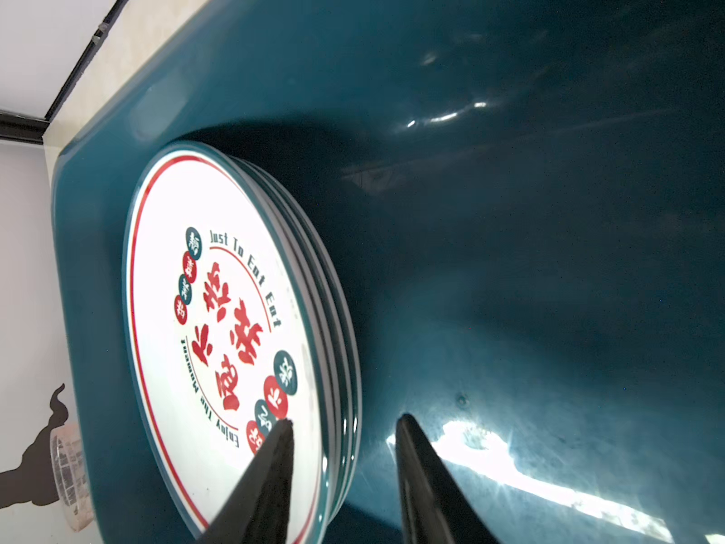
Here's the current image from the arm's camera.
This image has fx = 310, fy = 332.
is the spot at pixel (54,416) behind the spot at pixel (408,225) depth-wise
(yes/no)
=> Yes.
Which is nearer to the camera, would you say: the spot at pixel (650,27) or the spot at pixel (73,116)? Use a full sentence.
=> The nearer to the camera, of the spot at pixel (650,27) and the spot at pixel (73,116), is the spot at pixel (650,27).
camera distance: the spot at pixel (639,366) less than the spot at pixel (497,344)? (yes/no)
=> Yes.
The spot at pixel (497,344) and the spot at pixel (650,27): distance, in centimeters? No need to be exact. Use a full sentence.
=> Measured point to point, the spot at pixel (497,344) and the spot at pixel (650,27) are 9 cm apart.
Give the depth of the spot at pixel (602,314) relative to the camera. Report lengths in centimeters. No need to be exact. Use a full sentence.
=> Along the camera's viewing axis, the spot at pixel (602,314) is 10 cm out.
